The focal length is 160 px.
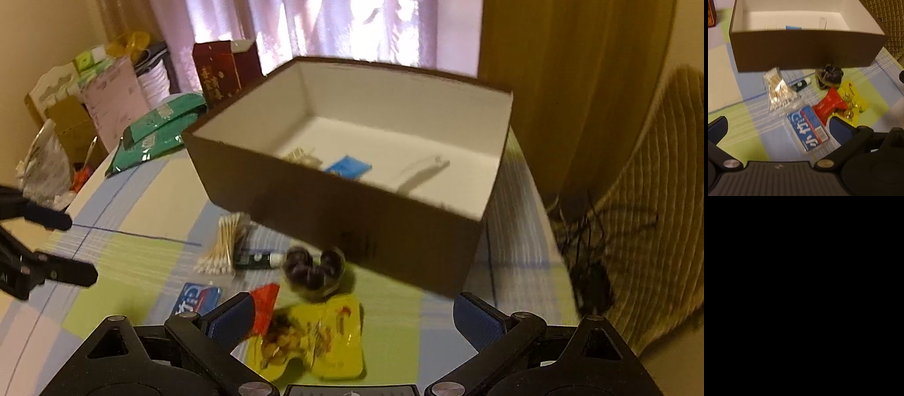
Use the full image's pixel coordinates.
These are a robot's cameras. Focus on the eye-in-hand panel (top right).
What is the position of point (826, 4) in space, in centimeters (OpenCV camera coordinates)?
(7.9, -30.4, 46.5)

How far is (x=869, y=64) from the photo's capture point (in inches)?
15.72

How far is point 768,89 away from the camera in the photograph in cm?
30.8

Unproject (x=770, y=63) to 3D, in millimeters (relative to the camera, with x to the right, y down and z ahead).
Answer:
(-73, -71, 321)

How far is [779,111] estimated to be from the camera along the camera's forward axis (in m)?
0.309

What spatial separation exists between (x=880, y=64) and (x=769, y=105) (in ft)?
1.091

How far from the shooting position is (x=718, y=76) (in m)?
0.313

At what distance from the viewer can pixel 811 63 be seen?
0.351 metres

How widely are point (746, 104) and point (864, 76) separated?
0.292m

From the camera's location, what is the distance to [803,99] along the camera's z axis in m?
0.311

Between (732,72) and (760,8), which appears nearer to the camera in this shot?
(732,72)

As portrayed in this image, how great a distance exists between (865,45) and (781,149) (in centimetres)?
27.6

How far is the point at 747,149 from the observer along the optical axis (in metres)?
0.262

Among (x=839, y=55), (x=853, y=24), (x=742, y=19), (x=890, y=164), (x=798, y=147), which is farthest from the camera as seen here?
(x=853, y=24)

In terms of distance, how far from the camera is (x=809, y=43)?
28.9 centimetres

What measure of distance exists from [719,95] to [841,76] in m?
0.260

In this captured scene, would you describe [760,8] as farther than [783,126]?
Yes
